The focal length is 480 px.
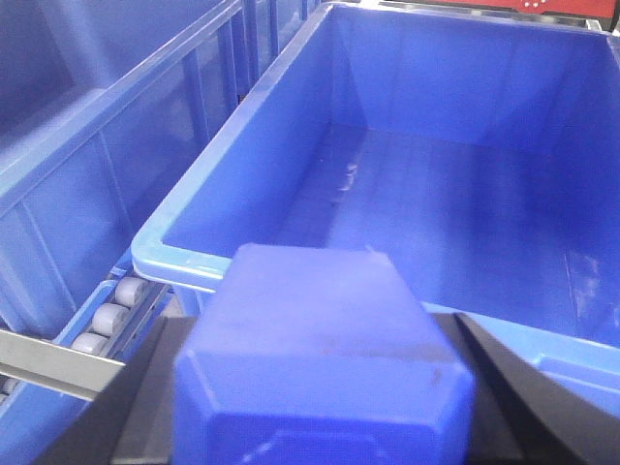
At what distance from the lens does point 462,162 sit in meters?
0.642

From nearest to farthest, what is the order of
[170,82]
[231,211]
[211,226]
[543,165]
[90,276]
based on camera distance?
[211,226] → [231,211] → [90,276] → [170,82] → [543,165]

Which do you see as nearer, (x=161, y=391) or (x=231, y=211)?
(x=161, y=391)

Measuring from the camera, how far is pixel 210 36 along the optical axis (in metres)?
0.579

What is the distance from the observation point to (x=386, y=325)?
0.077 m

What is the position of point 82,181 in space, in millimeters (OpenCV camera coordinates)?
(-195, -30, 414)

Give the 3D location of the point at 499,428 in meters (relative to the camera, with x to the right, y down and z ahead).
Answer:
(0.030, 0.034, 0.077)

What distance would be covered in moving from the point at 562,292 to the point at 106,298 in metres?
0.450

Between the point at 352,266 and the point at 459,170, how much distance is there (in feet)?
1.858

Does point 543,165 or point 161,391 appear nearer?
point 161,391

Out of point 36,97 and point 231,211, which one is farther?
point 36,97

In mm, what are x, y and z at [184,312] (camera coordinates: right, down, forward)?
(-86, 66, 329)

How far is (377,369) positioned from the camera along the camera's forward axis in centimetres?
6.6

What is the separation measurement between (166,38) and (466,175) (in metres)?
0.476

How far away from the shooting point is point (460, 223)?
0.552m

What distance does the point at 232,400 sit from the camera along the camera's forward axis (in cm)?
6.0

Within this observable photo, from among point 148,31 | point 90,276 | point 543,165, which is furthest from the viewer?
point 148,31

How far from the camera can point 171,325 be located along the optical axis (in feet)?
0.337

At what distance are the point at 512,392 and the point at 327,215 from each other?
19.00 inches

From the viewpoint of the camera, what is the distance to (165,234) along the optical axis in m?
0.302

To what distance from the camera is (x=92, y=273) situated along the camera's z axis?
0.464 metres
